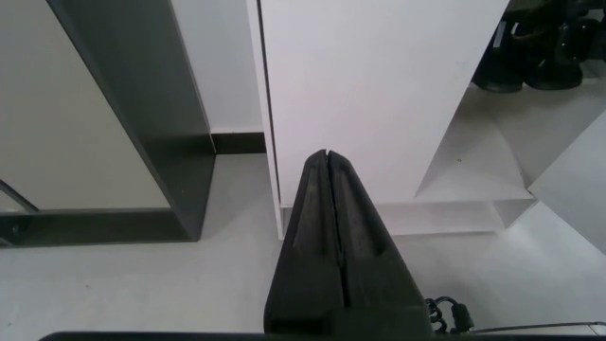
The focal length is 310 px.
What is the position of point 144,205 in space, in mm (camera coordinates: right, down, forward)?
(-281, 53, 547)

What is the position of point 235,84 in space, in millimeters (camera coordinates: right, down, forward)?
(-147, -198, 673)

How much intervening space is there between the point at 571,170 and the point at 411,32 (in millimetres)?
388

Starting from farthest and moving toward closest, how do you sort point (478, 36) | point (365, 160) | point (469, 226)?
point (469, 226), point (365, 160), point (478, 36)

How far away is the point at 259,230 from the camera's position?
68.6cm

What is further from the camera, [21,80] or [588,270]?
[588,270]

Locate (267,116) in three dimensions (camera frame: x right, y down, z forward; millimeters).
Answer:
(-45, -77, 399)

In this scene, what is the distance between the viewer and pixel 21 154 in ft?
1.437

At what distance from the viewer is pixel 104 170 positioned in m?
0.469

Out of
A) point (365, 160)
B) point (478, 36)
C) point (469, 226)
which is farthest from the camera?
point (469, 226)

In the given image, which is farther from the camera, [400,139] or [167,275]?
[167,275]

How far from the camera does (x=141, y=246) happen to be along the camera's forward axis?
0.663m

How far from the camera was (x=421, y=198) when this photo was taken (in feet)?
1.856

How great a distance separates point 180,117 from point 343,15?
387 millimetres

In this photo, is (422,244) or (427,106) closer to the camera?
(427,106)

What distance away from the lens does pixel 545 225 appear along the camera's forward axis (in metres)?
0.689

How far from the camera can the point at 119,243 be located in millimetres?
666

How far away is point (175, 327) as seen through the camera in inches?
22.15

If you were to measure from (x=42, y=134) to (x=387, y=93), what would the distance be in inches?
18.01

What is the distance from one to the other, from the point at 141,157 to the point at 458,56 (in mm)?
441

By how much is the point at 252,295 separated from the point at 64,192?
372 millimetres

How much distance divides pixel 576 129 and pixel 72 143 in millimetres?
749

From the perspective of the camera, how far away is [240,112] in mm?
731
